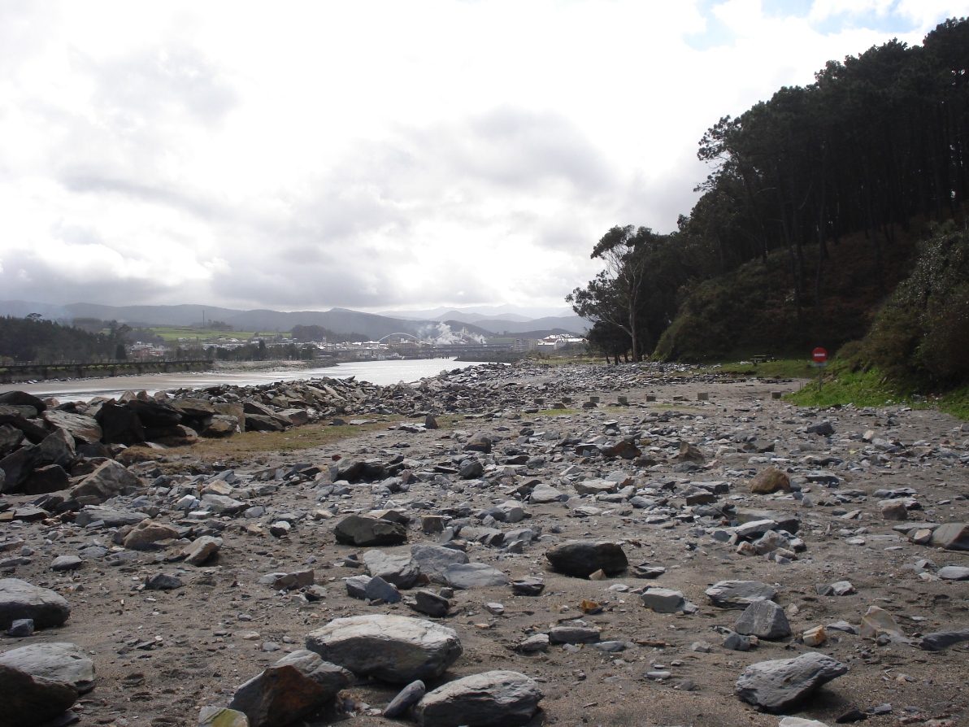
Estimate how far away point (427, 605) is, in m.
4.180
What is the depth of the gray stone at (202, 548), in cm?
551.6
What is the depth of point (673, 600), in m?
4.145
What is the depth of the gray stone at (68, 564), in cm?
547.9
